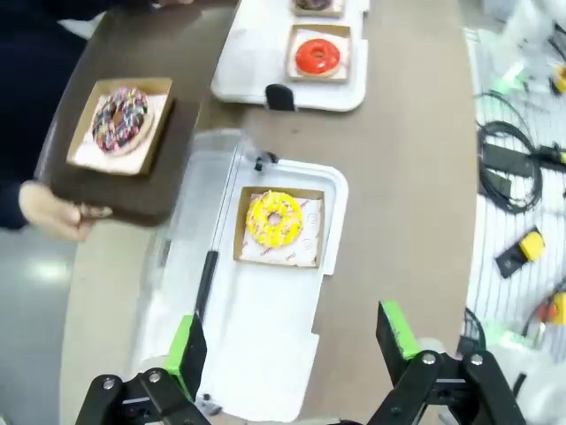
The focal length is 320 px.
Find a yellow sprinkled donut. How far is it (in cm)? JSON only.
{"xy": [279, 204], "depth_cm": 52.8}
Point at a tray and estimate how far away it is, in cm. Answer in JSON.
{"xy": [262, 343], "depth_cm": 51.3}
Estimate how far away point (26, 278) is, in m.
1.70
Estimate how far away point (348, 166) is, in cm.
56.2
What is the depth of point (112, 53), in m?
0.43
